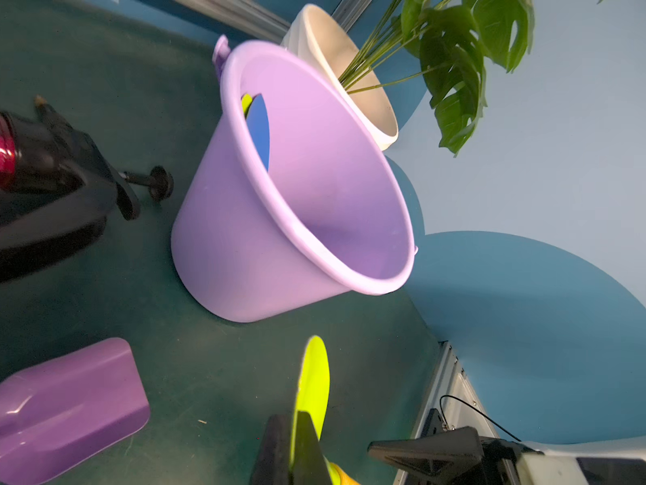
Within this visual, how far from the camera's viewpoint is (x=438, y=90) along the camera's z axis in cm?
46.7

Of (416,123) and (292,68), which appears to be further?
(416,123)

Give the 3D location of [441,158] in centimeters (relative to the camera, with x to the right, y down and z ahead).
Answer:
(24.5, -16.1, 61.8)

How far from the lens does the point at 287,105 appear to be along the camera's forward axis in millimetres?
275

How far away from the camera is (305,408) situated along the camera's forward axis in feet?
0.297

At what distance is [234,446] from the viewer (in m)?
0.234

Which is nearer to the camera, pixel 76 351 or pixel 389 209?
pixel 76 351

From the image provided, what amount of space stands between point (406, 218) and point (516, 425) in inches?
27.08

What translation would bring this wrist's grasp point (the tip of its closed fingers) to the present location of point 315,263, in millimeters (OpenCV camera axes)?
(5, -45, 70)

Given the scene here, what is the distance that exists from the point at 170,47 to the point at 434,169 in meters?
0.531

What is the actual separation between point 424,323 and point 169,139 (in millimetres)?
604

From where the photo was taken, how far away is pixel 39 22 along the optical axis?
0.870 feet

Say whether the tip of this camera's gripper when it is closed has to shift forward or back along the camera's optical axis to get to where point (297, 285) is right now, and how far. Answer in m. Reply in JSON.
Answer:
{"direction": "forward", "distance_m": 0.107}

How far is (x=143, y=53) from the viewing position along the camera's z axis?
351mm

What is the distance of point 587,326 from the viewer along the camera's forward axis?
1.867ft

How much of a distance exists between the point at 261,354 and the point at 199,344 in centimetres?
7.4

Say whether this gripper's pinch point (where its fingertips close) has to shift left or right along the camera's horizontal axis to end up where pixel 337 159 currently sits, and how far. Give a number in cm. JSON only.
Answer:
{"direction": "right", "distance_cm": 2.5}

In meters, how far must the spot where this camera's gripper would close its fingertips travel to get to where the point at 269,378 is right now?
0.224

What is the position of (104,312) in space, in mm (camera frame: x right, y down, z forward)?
(-183, 54, 203)

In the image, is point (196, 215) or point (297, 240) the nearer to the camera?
point (297, 240)

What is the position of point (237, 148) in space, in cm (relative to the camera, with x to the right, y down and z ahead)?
(-4.8, -4.8, 14.9)

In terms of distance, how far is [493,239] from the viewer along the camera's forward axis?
60.9cm

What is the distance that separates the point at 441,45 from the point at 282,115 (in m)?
0.260

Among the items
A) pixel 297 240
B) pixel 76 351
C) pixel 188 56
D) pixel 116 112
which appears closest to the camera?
pixel 297 240

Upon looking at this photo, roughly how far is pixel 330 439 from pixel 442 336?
48.2 centimetres

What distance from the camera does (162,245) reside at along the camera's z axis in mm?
263

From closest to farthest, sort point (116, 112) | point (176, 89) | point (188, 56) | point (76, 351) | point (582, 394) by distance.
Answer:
point (76, 351)
point (116, 112)
point (176, 89)
point (188, 56)
point (582, 394)
